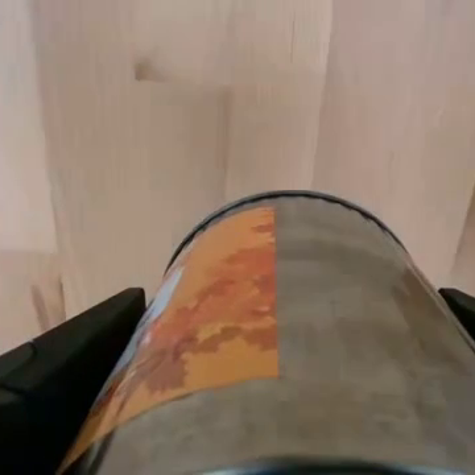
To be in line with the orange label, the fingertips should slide 18 mm to the left.
